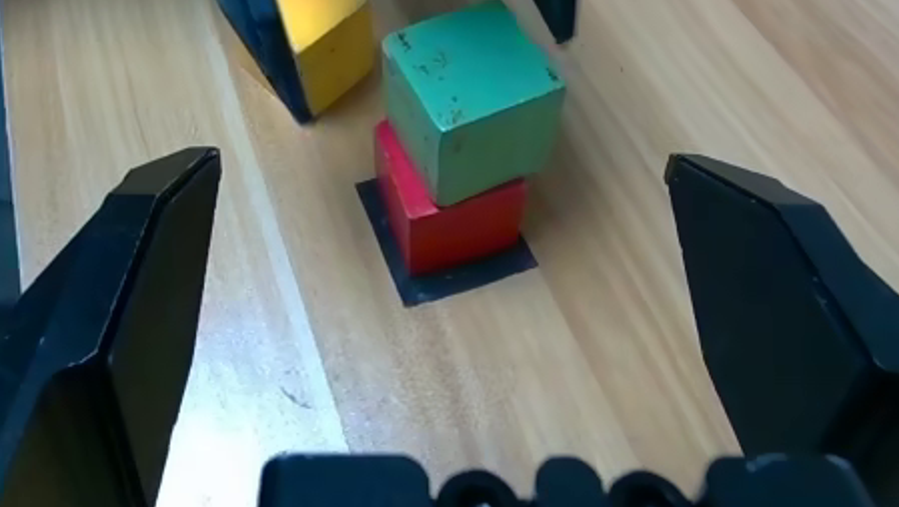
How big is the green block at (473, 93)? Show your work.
Real size: about 5.4 cm
Edges: (444, 15), (506, 180)
Apparent size = sqrt((506 - 444)^2 + (180 - 15)^2) = 176 px
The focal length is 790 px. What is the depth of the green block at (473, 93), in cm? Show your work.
Distance = focal length * real size / apparent size = 790 * 5.4 / 176 = 24.2 cm
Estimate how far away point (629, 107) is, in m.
0.311
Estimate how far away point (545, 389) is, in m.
0.242
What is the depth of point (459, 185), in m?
0.238
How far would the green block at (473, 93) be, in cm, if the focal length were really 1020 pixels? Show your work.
Distance = focal length * real size / apparent size = 1020 * 5.4 / 176 = 31.3 cm
